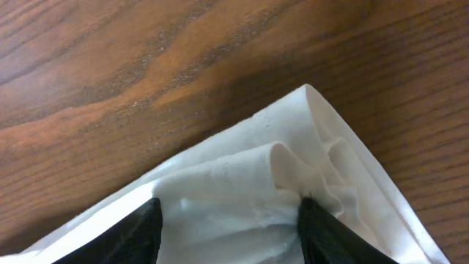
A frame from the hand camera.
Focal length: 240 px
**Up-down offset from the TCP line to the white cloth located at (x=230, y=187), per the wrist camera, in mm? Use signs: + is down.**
-11

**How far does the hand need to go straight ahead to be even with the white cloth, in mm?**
5

